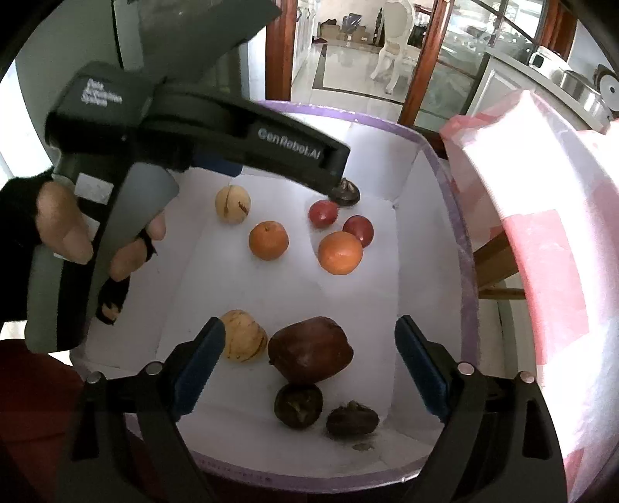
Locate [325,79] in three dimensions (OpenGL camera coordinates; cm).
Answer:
(12.5, 158.3, -170.4)

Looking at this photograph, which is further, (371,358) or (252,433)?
(371,358)

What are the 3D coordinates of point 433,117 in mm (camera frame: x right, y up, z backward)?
(734, 843, -1121)

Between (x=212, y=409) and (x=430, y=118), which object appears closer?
(x=212, y=409)

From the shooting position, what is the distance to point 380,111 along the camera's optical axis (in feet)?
4.696

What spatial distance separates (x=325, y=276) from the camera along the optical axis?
0.813 feet

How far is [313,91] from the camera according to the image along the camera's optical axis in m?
1.515

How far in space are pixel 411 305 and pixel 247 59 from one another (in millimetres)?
1237

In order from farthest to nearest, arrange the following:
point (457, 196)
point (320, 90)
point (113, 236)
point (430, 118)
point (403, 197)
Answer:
point (320, 90), point (430, 118), point (403, 197), point (457, 196), point (113, 236)

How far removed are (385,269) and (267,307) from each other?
135 mm

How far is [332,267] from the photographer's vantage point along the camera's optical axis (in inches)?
9.04

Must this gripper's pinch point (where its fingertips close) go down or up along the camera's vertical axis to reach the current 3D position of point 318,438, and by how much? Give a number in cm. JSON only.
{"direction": "down", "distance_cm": 11.1}

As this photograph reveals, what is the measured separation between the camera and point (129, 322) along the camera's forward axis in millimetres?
150

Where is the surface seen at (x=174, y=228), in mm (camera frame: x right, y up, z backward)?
(-135, 27, -206)

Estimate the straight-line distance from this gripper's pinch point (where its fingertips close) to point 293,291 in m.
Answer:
0.108

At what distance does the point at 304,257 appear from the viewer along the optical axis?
0.256m

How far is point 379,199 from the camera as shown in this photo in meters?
0.311

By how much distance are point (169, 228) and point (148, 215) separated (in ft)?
0.422

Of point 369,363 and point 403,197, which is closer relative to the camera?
point 369,363

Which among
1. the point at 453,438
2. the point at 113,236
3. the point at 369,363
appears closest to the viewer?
the point at 453,438

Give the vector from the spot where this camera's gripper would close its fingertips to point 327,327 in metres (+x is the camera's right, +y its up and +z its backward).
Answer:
(0.011, -0.016, -0.044)

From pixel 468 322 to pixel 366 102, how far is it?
1.855 meters

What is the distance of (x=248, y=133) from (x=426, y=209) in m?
0.197

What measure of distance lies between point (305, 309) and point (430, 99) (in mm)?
1421

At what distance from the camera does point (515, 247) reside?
66 millimetres

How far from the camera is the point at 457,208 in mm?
163

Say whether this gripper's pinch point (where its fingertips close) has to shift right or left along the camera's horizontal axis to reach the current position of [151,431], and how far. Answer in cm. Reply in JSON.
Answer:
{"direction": "left", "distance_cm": 4.4}
